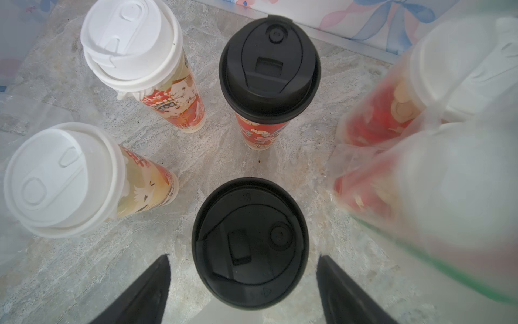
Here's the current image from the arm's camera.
<question>What forward distance along the gripper's axis separates the fingertips from the white-lidded red cup seen at (130, 44) (inches)?</question>
<answer>4.5 in.</answer>
<question>What forward distance along the gripper's axis separates the fingertips from the cream-printed cup seen at (64, 179) (inches)?</question>
<answer>2.1 in.</answer>
<question>how much to move the arm left or right and up or down so it lines up with the white-lidded red cup seen at (130, 44)
Report lengths in inches.</question>
<answer>4.0 in left, 4.0 in up.</answer>
<question>Shift the hand to face the cream-printed cup seen at (64, 179): how much over and up or down (inches)?</question>
<answer>5.4 in left, 0.6 in up.</answer>
